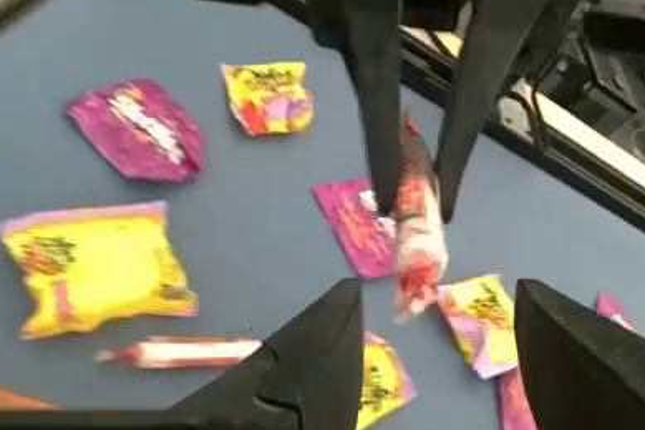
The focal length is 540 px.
How far from the camera would you say the magenta packet at (143,131) is (metres)?
Answer:
0.332 meters
Looking at this frame, should the TCP go left to align with the magenta packet at (143,131)?
Answer:
yes
camera to the yellow packet at (95,259) distance pls
Answer in metres.
Answer:
0.256 meters
Looking down from my wrist, is the yellow packet at (95,259) off to my left?
Answer:
yes
